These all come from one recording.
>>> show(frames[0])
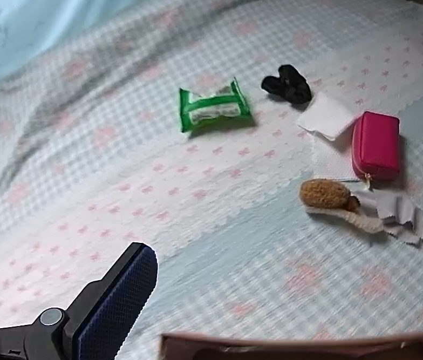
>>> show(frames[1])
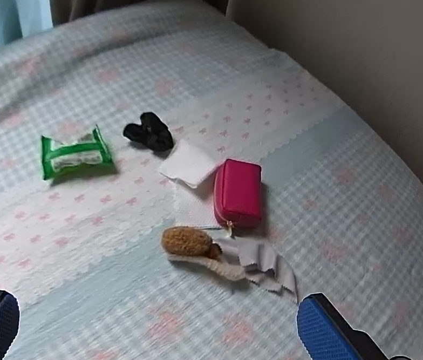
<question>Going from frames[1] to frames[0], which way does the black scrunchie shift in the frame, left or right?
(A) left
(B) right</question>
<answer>(B) right</answer>
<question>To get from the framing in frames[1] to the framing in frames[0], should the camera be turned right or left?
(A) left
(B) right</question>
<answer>(A) left</answer>
